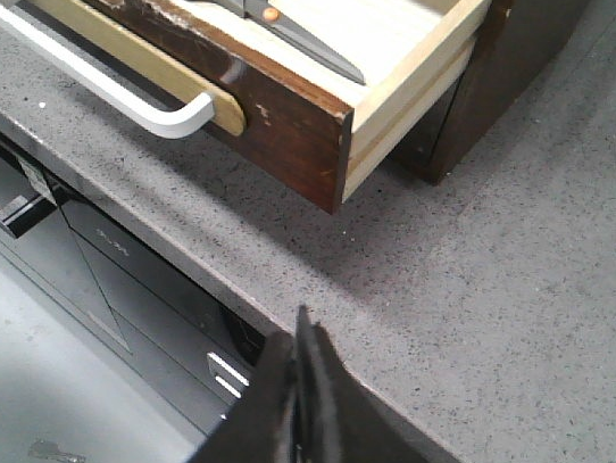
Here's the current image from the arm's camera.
Query: What distance is the point at x=226, y=159 from the camera at?
Result: 45.4cm
Query: Along the viewing direction, how far away is the point at x=471, y=278?
Result: 41.0cm
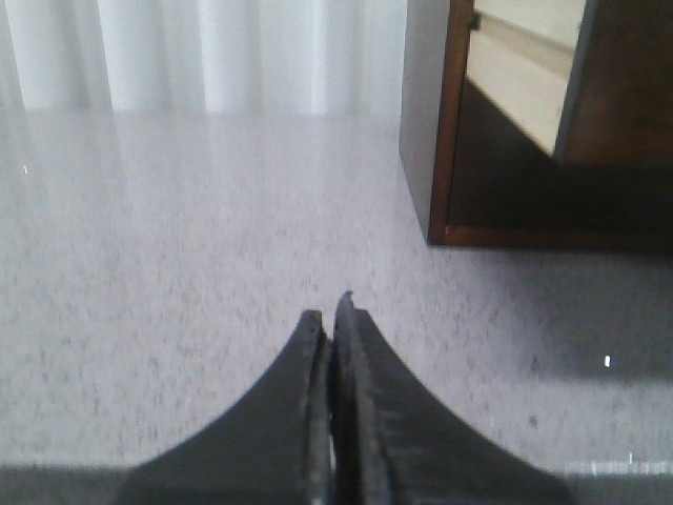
Query: What distance is the point at x=626, y=376 from the camera at?
Result: 24.2cm
Query: Along the viewing direction, how far away is the point at x=169, y=363?
Result: 24.8cm
